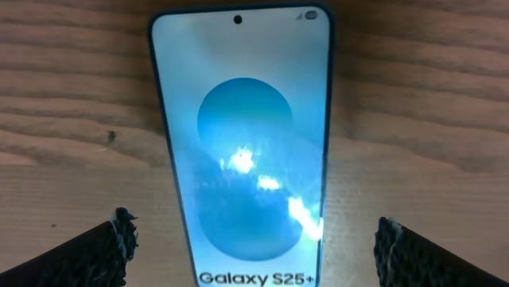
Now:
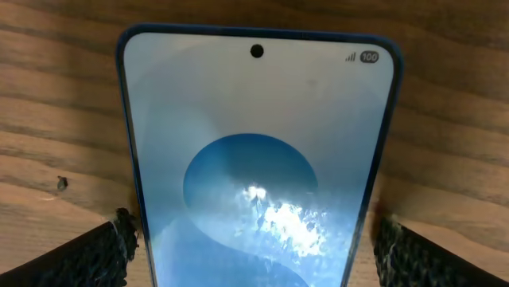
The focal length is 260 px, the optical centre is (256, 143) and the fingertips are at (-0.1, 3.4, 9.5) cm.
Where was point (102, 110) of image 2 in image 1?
[138, 76]
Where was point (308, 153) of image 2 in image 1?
[282, 89]
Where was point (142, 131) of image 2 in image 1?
[167, 85]
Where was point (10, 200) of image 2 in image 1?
[73, 153]
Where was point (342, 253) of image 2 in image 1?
[317, 171]
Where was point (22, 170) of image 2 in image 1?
[83, 128]
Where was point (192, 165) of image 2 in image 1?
[202, 105]
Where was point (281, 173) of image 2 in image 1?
[265, 107]
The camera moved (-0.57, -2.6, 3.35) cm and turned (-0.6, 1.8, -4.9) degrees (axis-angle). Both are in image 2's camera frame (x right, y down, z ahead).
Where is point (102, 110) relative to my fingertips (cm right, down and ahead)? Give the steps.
In image 1: (138, 76)
Lens distortion: small
Without the rotation = (138, 76) rotated by (0.6, -1.8, 4.9) degrees = (134, 62)
Shift in y = 62 - 110 = -48 px
Pixels from centre = 62 - 143 = -81 px
Depth = (focal length × move down - pixels from centre × move ahead) / shift = (260 × (-2.6) - (-81) × 3.35) / (-48) = (-676 - (-271.35)) / (-48) = -404.65 / (-48) = 8.4 cm
Right of the camera = (x - centre x) × depth / focal length = (102 - 256) × 8.4 / 260 = -5.0 cm
Down from the camera = (y - centre y) × depth / focal length = (110 - 143) × 8.4 / 260 = -1.1 cm
Offset = (right, down, depth) - fingertips = (-5.0, -1.1, 8.4) - (-0.1, 3.4, 9.5) = (-4.9, -4.5, -1.1) cm
Would the fingertips close on that exact spot? no
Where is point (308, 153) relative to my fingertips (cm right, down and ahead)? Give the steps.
In image 1: (282, 89)
Lens distortion: small
Without the rotation = (282, 89) rotated by (0.6, -1.8, 4.9) degrees = (278, 88)
Shift in y = 88 - 153 = -65 px
Pixels from centre = 88 - 143 = -55 px
Depth = (focal length × move down - pixels from centre × move ahead) / shift = (260 × (-2.6) - (-55) × 3.35) / (-65) = (-676 - (-184.25)) / (-65) = -491.75 / (-65) = 7.6 cm
Right of the camera = (x - centre x) × depth / focal length = (308 - 256) × 7.6 / 260 = 1.5 cm
Down from the camera = (y - centre y) × depth / focal length = (153 - 143) × 7.6 / 260 = 0.3 cm
Offset = (right, down, depth) - fingertips = (1.5, 0.3, 7.6) - (-0.1, 3.4, 9.5) = (1.6, -3.1, -1.9) cm
Would the fingertips close on that exact spot? no
